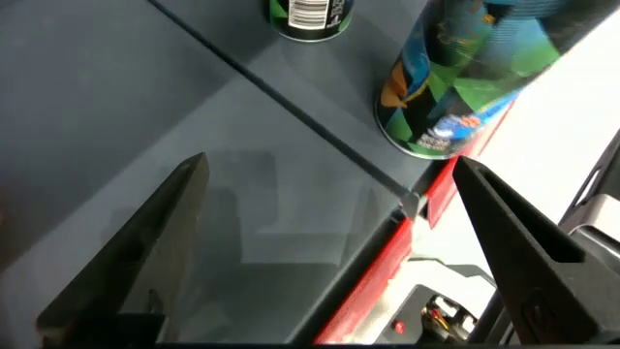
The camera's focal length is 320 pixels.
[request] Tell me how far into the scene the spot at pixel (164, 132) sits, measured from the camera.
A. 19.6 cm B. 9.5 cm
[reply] A.
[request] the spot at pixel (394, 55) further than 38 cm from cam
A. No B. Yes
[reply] A.
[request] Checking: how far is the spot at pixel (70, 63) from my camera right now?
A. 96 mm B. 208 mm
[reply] B.
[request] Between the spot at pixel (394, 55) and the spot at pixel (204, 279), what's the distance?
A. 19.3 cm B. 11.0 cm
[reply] A.
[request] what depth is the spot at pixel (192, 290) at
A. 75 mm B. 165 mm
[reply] B.
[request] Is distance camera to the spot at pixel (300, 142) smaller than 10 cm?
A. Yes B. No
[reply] B.
